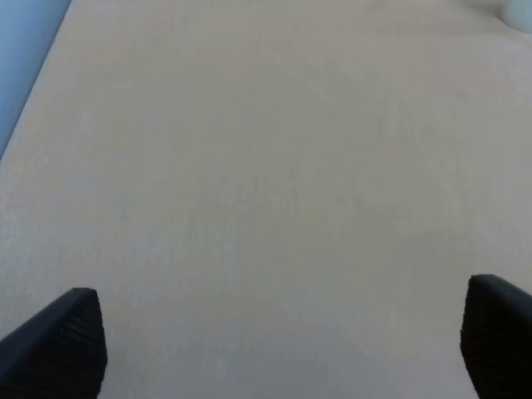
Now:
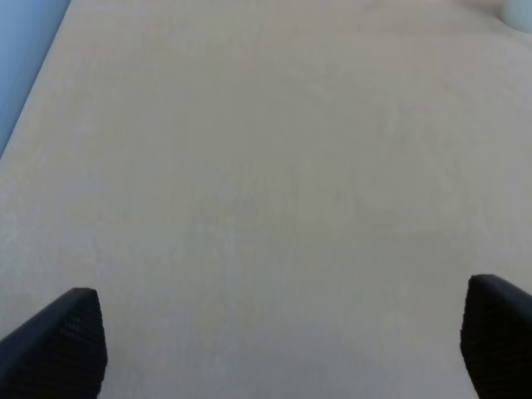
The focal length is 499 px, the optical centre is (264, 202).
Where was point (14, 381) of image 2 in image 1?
on the gripper
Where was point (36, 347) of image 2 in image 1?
on the gripper
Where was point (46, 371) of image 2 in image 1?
on the gripper
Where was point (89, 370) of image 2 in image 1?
on the gripper
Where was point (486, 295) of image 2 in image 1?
on the gripper
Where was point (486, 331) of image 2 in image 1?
on the gripper
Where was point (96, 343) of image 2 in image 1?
on the gripper
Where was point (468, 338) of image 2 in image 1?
on the gripper
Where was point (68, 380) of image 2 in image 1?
on the gripper
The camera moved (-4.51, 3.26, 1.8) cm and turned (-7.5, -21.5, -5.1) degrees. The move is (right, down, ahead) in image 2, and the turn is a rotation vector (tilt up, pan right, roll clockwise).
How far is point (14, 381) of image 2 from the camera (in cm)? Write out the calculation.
Same point in image 1: it moves with the camera, so can't triangulate
Depth by eye ≈ 8.4 cm
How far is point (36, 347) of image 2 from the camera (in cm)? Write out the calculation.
Same point in image 1: it moves with the camera, so can't triangulate
Depth by eye ≈ 9.2 cm
